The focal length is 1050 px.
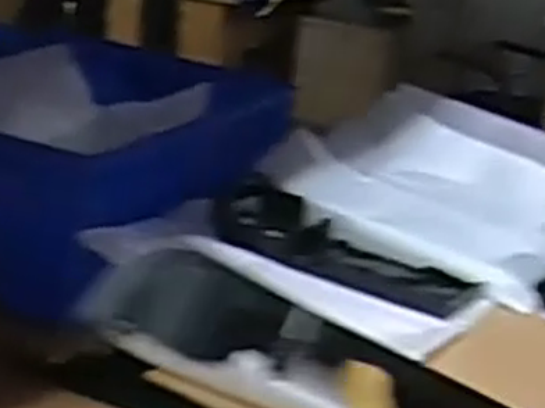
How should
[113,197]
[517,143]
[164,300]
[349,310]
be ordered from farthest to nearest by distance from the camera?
[517,143] → [113,197] → [349,310] → [164,300]

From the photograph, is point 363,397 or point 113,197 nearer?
point 363,397

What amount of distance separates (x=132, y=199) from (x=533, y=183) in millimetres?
425

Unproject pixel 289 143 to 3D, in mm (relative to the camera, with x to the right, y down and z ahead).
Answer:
(16, -55, 961)

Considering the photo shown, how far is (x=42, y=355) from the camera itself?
772 mm

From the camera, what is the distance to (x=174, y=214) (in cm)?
85.7

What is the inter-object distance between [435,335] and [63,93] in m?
0.434

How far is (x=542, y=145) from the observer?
1.038m

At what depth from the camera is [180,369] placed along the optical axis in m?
0.736

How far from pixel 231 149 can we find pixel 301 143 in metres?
0.076

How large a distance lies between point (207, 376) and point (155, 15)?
1.269m

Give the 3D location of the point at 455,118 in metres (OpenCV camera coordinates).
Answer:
(0.185, -0.087, 1.071)

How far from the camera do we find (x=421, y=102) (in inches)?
42.67

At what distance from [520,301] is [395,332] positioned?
0.508ft

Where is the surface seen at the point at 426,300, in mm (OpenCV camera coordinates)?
(112, 70, 767)

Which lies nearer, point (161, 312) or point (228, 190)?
point (161, 312)

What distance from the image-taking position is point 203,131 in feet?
3.042

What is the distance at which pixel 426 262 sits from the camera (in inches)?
33.75

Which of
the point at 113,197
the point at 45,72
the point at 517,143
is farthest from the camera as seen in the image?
the point at 517,143

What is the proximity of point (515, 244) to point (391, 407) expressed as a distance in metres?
0.526

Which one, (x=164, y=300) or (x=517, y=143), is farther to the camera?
(x=517, y=143)

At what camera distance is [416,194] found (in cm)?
92.2

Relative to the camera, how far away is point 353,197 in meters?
0.904
